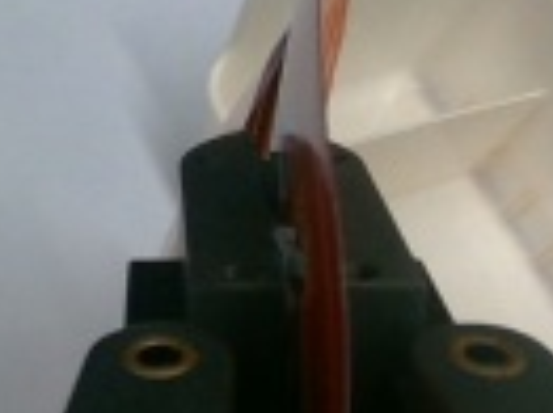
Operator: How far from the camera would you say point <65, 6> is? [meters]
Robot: 0.423
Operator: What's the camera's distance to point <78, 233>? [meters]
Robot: 0.371
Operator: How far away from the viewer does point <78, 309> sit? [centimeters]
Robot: 35.6
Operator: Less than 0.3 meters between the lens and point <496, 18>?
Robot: no
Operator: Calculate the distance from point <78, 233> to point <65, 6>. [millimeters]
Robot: 120
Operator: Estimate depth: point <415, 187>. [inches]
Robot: 16.2
